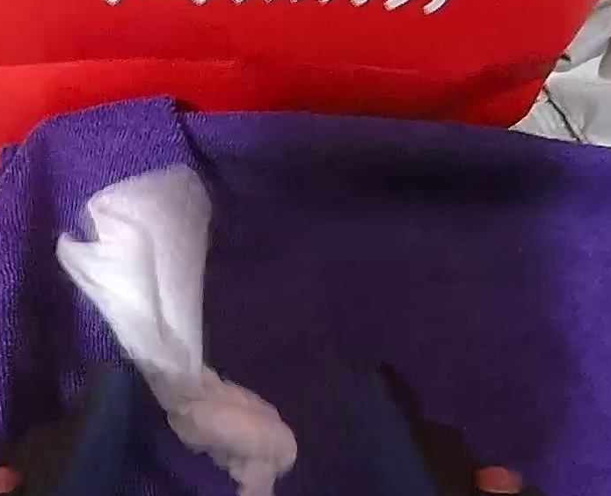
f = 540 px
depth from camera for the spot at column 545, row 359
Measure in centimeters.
18.7 centimeters
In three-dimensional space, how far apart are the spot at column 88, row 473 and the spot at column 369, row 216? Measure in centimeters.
13.5 centimeters
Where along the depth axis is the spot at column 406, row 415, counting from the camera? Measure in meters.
0.097 meters
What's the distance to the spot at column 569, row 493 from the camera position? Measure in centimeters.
16.6 centimeters
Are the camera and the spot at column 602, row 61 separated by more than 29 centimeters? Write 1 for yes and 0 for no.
0
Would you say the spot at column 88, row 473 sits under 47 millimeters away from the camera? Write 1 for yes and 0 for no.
0
